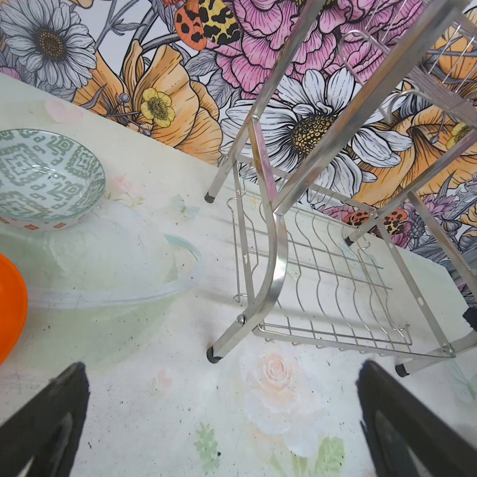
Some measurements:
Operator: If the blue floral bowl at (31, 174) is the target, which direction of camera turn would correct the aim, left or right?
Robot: left
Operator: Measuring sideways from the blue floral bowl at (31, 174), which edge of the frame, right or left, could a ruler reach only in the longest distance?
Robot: right
